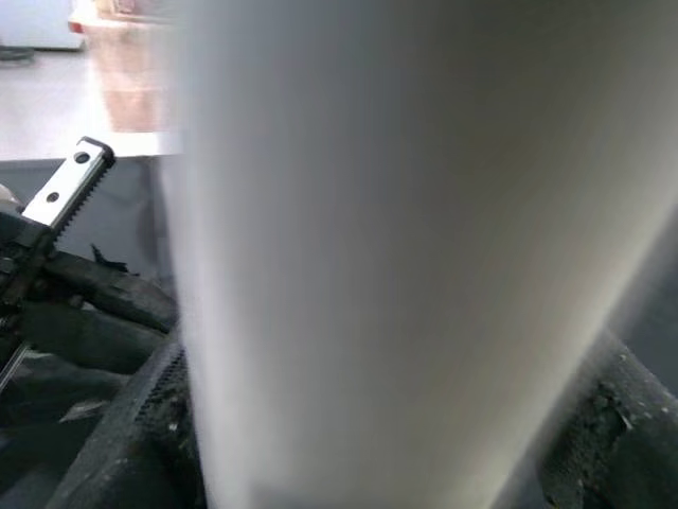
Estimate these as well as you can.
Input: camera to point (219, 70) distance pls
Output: 42 millimetres
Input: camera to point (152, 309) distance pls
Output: 152 millimetres
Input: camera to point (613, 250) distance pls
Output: 50 millimetres
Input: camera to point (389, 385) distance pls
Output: 57 millimetres
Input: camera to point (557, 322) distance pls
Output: 54 millimetres
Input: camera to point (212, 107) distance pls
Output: 44 millimetres
